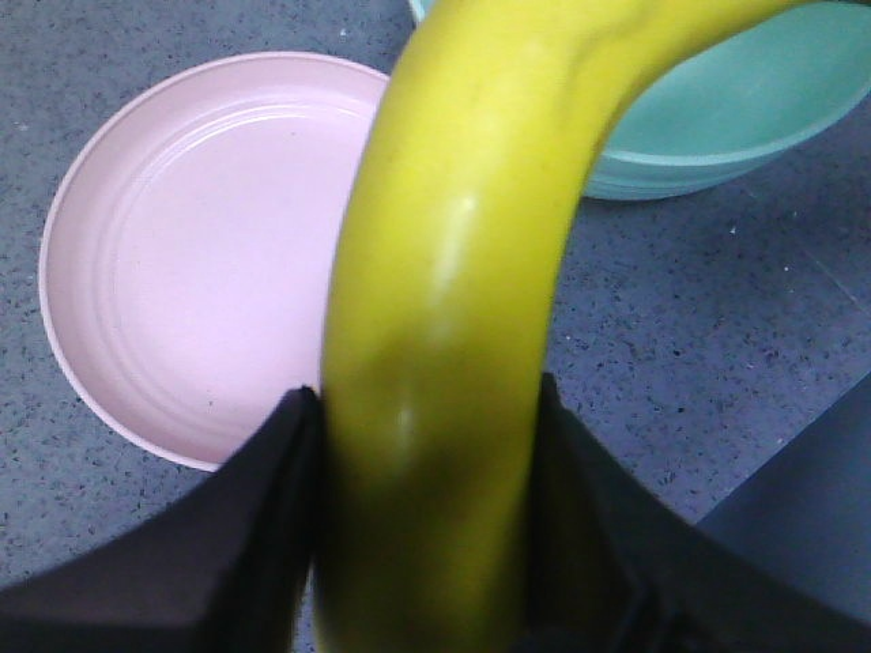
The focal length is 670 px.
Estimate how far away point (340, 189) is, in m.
0.327
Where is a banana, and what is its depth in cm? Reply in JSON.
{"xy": [509, 91], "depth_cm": 10.4}
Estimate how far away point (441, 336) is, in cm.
10.2
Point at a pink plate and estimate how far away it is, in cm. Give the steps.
Position in the image: (192, 230)
Opposite edges: (147, 449), (238, 58)
Span in the image = √((238 − 147)² + (449 − 58)²) = 401 px
Physical span ≈ 18.6 cm
Distance from the camera = focal length × physical span / span in the image = 670 × 18.6 / 401 = 31.1 cm
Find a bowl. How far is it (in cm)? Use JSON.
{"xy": [766, 89], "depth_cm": 31.1}
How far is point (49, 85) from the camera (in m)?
0.347
